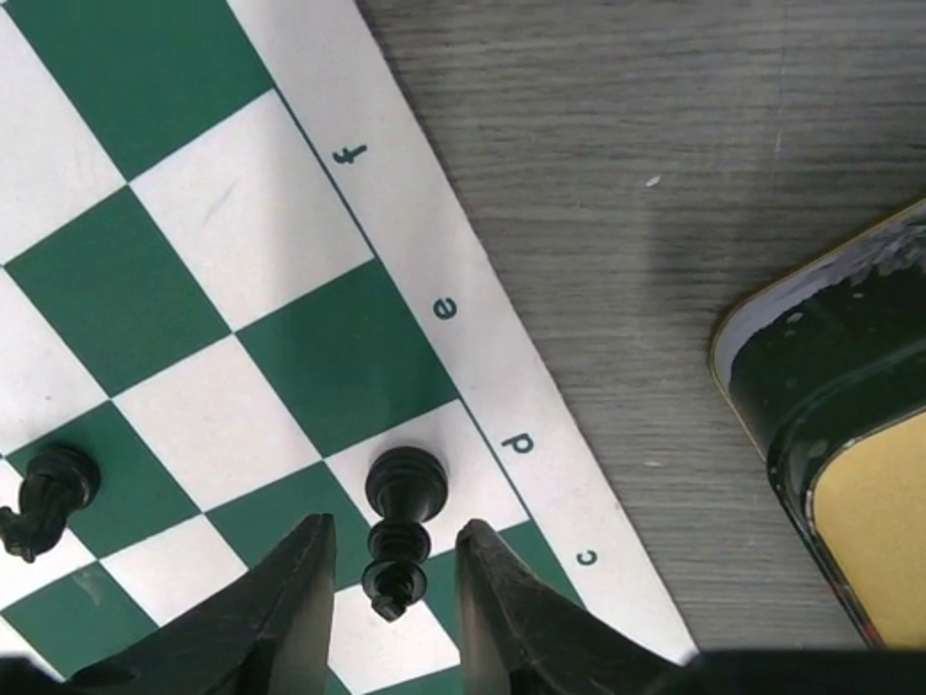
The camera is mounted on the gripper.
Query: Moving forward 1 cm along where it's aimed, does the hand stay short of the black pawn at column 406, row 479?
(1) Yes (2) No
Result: (1) Yes
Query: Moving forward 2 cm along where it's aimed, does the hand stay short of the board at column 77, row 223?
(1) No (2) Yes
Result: (2) Yes
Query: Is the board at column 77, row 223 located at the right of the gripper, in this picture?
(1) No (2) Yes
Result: (1) No
